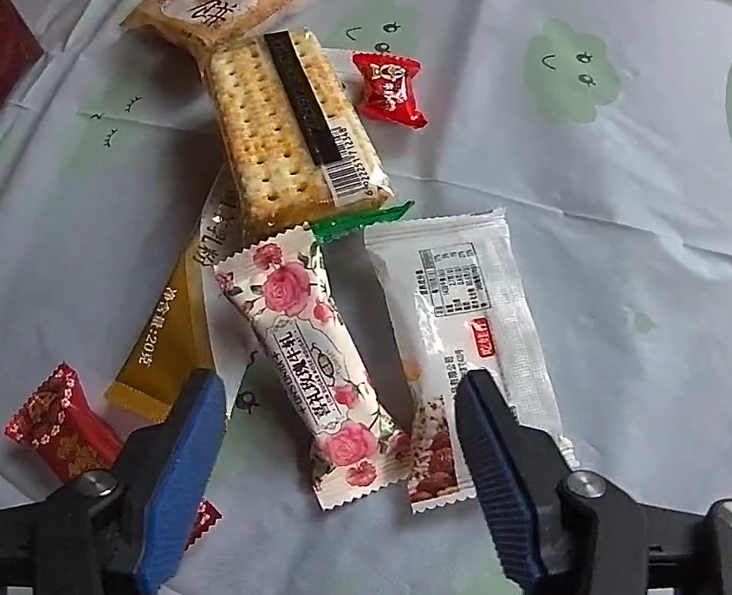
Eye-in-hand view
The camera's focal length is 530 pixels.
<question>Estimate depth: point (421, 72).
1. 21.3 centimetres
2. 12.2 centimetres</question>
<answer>1.</answer>
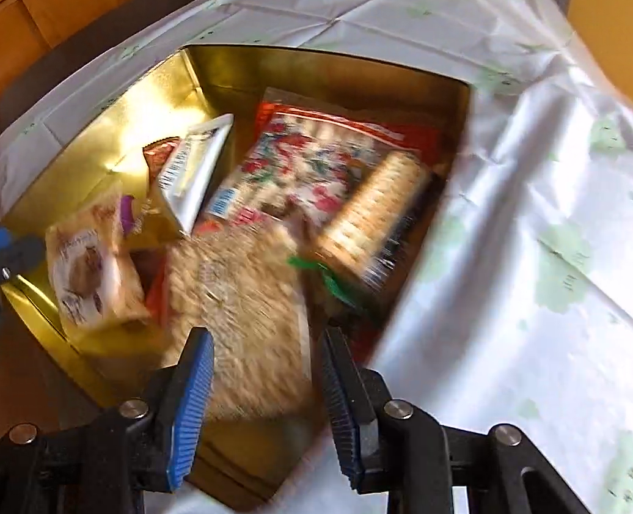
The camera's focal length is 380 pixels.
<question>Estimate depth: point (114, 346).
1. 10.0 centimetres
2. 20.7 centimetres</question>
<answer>2.</answer>
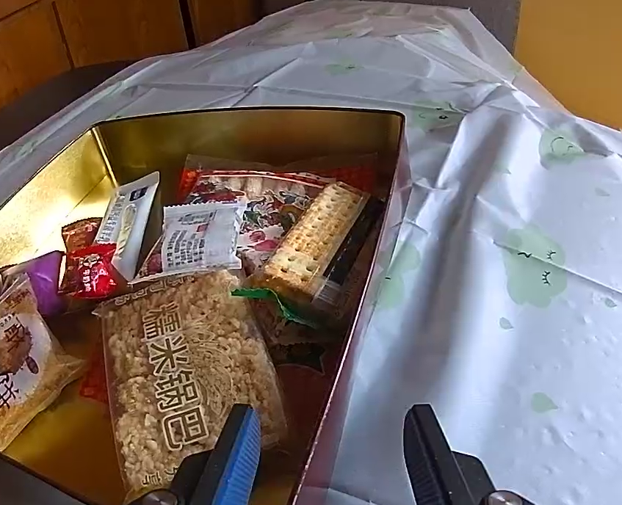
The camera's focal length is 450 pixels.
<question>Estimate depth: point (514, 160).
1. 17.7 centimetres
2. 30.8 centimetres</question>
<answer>2.</answer>
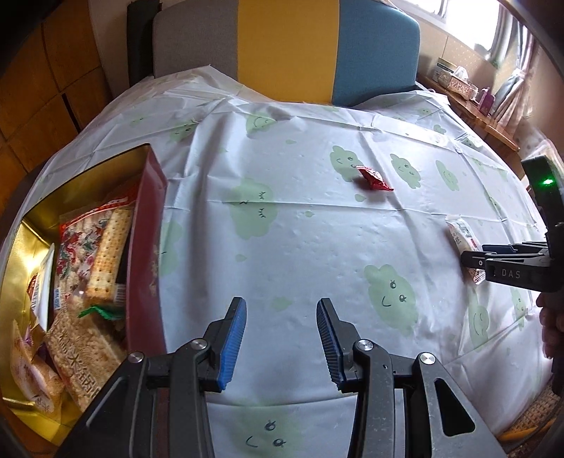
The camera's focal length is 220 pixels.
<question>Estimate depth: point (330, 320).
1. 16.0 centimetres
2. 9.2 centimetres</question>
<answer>2.</answer>
